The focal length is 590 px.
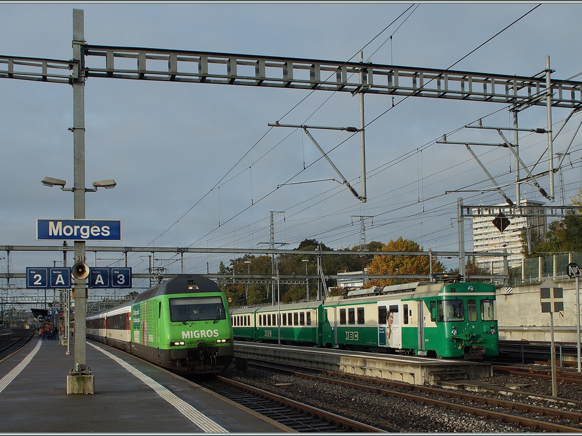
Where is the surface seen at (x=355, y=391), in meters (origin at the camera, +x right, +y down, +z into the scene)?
(1.70, 4.57, 15.46)

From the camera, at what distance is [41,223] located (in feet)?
40.0

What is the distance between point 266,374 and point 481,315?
25.8ft

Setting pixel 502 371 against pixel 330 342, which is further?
pixel 330 342

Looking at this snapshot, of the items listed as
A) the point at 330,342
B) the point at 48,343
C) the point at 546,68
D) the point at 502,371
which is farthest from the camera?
the point at 48,343

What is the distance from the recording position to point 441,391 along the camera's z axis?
1413cm

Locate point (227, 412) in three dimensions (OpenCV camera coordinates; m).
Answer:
(-1.13, 3.48, 10.47)

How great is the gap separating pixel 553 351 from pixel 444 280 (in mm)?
8088

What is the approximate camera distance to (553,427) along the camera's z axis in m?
9.95

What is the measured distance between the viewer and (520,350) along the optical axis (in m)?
22.2

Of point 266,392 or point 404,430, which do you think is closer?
point 404,430

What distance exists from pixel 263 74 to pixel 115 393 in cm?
793

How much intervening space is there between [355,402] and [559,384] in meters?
5.74

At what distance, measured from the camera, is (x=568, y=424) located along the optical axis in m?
10.5

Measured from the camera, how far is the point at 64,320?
149 ft

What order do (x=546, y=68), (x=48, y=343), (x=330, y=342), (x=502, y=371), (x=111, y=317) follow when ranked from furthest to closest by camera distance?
(x=48, y=343)
(x=111, y=317)
(x=330, y=342)
(x=502, y=371)
(x=546, y=68)

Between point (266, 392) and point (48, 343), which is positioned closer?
point (266, 392)

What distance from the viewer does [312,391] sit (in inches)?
630

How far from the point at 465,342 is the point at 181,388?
1005 cm

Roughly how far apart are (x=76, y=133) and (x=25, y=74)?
62.6 inches

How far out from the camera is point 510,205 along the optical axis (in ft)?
75.5

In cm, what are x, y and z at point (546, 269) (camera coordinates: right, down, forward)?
(1846, 375, 4222)

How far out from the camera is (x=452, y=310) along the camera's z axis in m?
19.7
